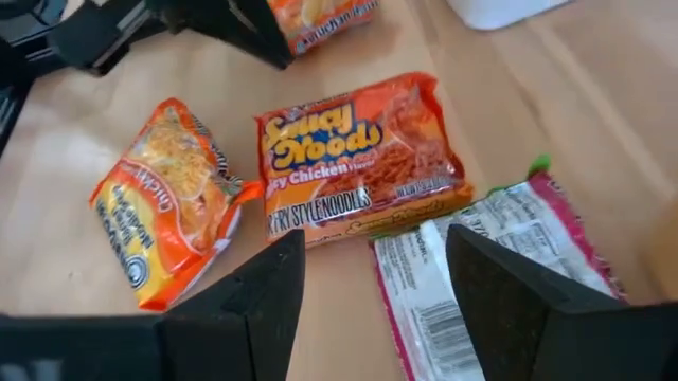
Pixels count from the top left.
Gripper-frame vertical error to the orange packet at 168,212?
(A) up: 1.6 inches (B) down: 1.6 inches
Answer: (B)
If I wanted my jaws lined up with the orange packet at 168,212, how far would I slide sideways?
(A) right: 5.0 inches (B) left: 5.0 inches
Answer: (B)
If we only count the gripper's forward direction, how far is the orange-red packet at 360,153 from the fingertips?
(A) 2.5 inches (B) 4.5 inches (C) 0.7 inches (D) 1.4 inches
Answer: (B)
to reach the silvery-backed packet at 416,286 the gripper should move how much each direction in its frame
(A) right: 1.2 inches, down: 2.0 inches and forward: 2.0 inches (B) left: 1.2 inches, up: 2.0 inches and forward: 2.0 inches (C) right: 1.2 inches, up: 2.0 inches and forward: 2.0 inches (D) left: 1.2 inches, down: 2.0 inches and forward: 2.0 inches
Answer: (A)
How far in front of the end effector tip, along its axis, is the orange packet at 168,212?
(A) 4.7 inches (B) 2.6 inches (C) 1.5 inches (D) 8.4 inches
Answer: (A)
